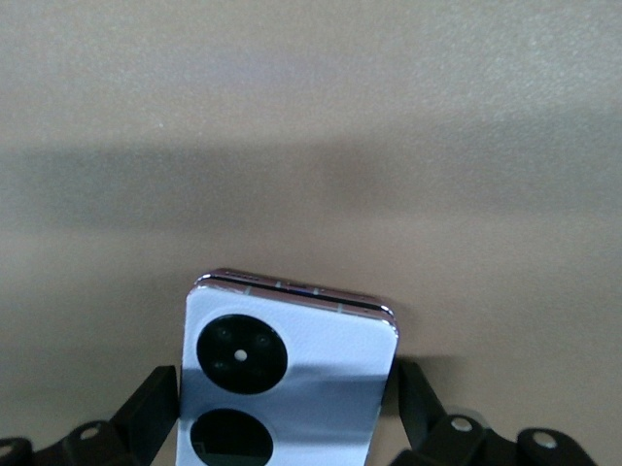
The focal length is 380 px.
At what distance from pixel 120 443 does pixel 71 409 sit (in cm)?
9.3

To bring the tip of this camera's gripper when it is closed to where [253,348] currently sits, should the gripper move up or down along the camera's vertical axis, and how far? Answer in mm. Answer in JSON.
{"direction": "up", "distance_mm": 21}

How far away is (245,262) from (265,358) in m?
0.036

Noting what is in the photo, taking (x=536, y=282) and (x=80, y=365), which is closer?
(x=536, y=282)

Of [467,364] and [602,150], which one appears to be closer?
[602,150]

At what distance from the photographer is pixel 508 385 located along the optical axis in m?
0.146

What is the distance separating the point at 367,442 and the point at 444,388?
37 mm

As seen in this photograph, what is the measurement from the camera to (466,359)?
14.5cm

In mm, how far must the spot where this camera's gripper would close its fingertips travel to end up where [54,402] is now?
106

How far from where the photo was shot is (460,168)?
0.125m

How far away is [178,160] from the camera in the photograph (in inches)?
5.24

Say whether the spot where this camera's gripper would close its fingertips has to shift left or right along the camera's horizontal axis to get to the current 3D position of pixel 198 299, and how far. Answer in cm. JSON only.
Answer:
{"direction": "left", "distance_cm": 2.8}

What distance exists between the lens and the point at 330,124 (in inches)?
4.92

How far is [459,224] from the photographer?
13.0 cm

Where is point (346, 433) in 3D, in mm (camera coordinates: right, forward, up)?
(12, 137, -73)

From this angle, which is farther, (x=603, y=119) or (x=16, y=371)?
(x=16, y=371)

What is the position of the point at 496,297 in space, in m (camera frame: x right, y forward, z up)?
(0.067, 0.136, -0.023)

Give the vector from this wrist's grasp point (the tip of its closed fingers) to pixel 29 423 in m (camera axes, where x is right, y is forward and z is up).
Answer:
(-0.120, 0.008, -0.028)

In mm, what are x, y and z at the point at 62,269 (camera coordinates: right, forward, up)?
(-100, 149, -14)

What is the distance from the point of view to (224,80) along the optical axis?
0.124 m

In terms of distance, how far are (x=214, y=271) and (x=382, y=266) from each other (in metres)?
0.062

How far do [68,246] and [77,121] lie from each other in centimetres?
4.8

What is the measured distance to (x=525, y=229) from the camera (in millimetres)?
129

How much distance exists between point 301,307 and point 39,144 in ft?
0.368

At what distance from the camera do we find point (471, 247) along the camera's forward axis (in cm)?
13.2
